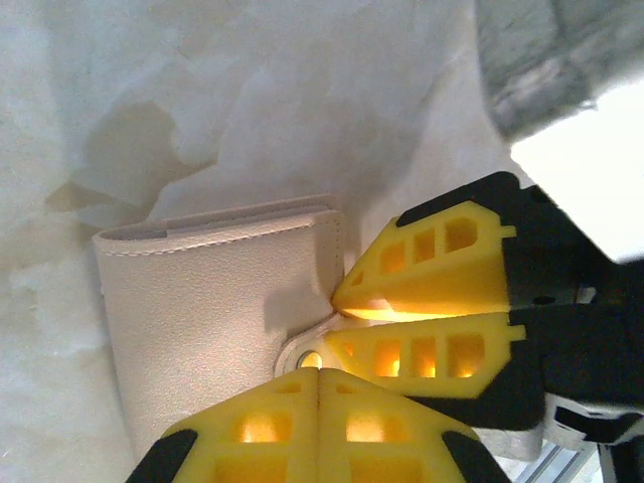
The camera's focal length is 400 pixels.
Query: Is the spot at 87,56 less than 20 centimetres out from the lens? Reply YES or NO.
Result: YES
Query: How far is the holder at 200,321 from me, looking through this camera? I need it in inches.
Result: 4.4 inches from the camera.
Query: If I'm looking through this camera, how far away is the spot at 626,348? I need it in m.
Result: It's about 0.073 metres away.
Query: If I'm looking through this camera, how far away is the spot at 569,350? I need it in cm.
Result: The camera is 7.8 centimetres from the spot at 569,350.
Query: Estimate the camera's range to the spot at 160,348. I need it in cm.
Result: 10.7 centimetres from the camera.
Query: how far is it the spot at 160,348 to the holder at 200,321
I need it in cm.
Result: Around 1.3 centimetres.
